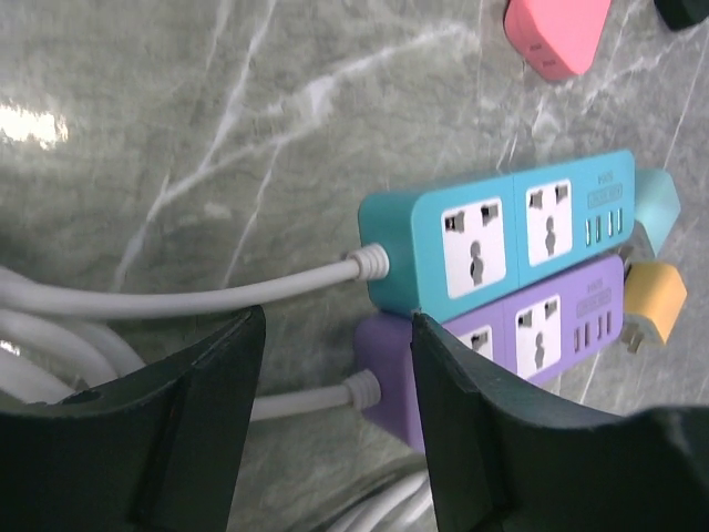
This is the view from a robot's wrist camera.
Query: What is the Euclidean distance between the orange plug at (654, 303) and the point at (224, 258)?
(A) 0.273 m (B) 0.539 m
Result: A
Query: In the actual world, the point at (530, 29) is how far from the point at (197, 429)?
(A) 0.059 m (B) 0.213 m (C) 0.112 m
Result: B
Query: Can you see whether the point at (224, 258) or the orange plug at (654, 303) is farther from the camera?
(A) the orange plug at (654, 303) (B) the point at (224, 258)
Result: A
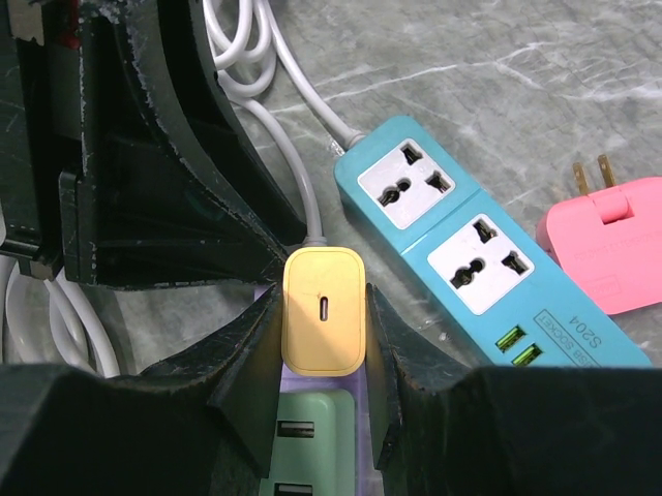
Query: What is the Euclidean distance between the pink plug at (610, 249) and the yellow plug at (323, 311)?
(A) 0.088 m (B) 0.055 m (C) 0.140 m
Result: C
Query: In the actual world, the mint-green plug at (295, 435) is how far from the teal power strip at (455, 238)?
(A) 0.106 m (B) 0.446 m (C) 0.217 m
Result: A
Query: Can you see whether the pink plug at (610, 249) or the mint-green plug at (295, 435) is farther from the camera?
(A) the pink plug (B) the mint-green plug
Result: A
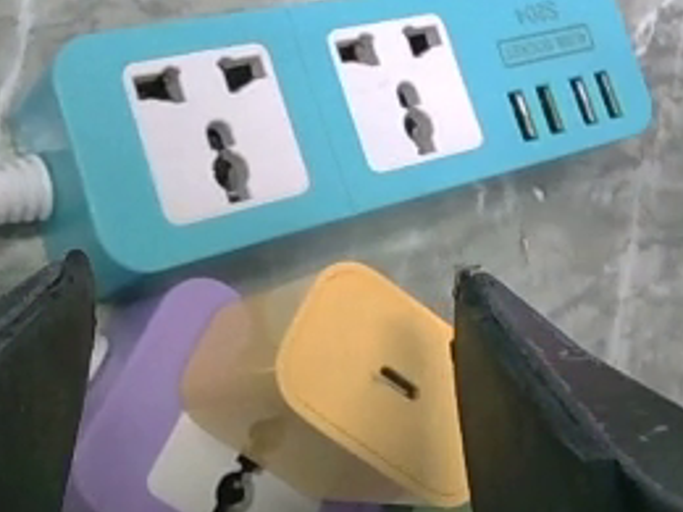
Query: What is the Euclidean distance between the teal power strip at (342, 108) and the yellow charger at (374, 382)?
(A) 0.183 m (B) 0.078 m (C) 0.051 m (D) 0.119 m
Result: B
Query: In the actual world, the point at (11, 148) is how far from the point at (358, 6)?
(A) 0.083 m (B) 0.039 m
Result: A
Query: Can you see whether the point at (353, 408) or the teal power strip at (342, 108) is farther from the camera?
(A) the teal power strip at (342, 108) (B) the point at (353, 408)
Result: A
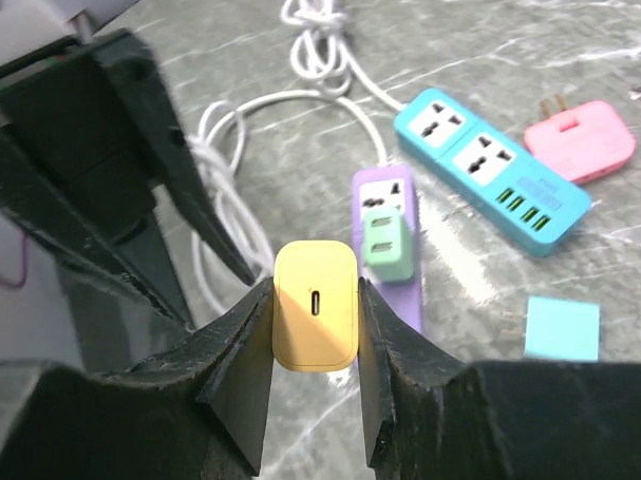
Query: What is the Euclidean distance between the yellow plug at (315, 319) and the point at (353, 415)?
(A) 0.371 m (B) 0.210 m
Result: B
Query: In the actual world, the point at (387, 217) is how far from the purple power strip at (403, 300)?
(A) 0.041 m (B) 0.064 m
Result: B
Query: Can you see whether the purple power strip at (403, 300) or the yellow plug at (315, 319) is farther from the camera?
(A) the yellow plug (B) the purple power strip
Result: B
